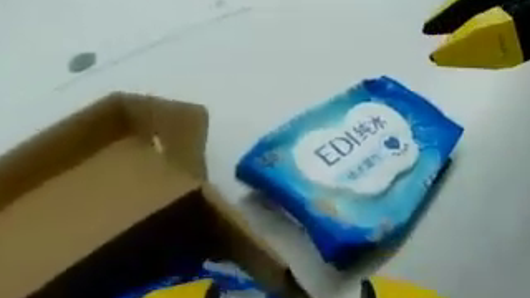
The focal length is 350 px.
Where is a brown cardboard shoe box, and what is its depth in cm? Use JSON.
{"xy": [70, 206], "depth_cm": 21.7}
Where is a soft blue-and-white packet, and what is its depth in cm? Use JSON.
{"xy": [353, 168], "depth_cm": 24.8}
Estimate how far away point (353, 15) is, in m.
0.482
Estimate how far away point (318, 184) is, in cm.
23.7
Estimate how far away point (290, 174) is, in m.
0.242
